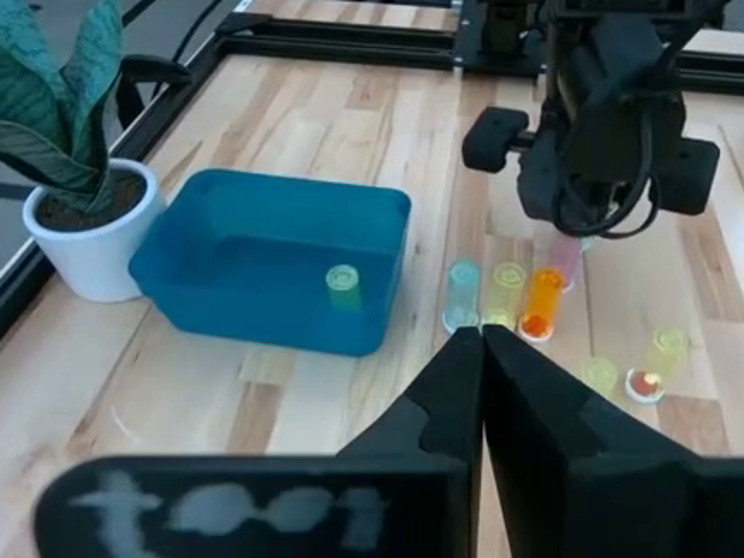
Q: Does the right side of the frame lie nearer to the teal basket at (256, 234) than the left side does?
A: no
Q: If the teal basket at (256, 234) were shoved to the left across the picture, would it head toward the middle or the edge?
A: the edge
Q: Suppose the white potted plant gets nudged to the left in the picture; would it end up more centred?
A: no
